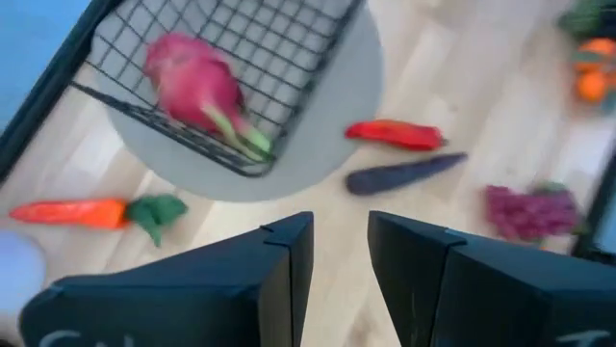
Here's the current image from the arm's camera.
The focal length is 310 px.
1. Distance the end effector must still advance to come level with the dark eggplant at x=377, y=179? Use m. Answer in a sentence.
Moving straight along its axis, the tool tip reaches the level of the dark eggplant at x=377, y=179 after 0.274 m.
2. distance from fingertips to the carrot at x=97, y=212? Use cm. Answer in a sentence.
The distance from the fingertips to the carrot at x=97, y=212 is 36.0 cm.
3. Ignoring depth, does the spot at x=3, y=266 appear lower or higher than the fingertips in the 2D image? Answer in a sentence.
The spot at x=3, y=266 is lower in the 2D image.
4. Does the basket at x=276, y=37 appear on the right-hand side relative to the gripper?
no
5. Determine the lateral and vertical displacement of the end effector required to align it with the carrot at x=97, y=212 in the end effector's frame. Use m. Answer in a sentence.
In the end effector's frame, pointing the fingers straight at the carrot at x=97, y=212 calls for a shift of 0.259 m to the left and 0.107 m down.
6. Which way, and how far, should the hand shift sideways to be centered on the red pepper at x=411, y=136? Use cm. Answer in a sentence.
For the fingers to line up with the red pepper at x=411, y=136, the hand should shift 12.1 cm to the right.
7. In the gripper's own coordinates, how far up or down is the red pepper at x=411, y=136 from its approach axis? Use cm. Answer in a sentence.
In the gripper's frame, the vertical correction needed to align with the red pepper at x=411, y=136 is 3.5 cm down.
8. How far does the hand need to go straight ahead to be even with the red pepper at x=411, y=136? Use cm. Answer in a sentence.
The red pepper at x=411, y=136 lies ahead of the gripper tips, along the gripper axis, by 30.5 cm.
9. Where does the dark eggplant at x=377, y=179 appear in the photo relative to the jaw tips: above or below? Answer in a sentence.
In the photo, the dark eggplant at x=377, y=179 is above the jaw tips.
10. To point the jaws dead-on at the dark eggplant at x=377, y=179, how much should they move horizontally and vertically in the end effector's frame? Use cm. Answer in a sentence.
To center the dark eggplant at x=377, y=179 on the tool axis, the gripper moves 7.4 cm to the right and 8.4 cm down.
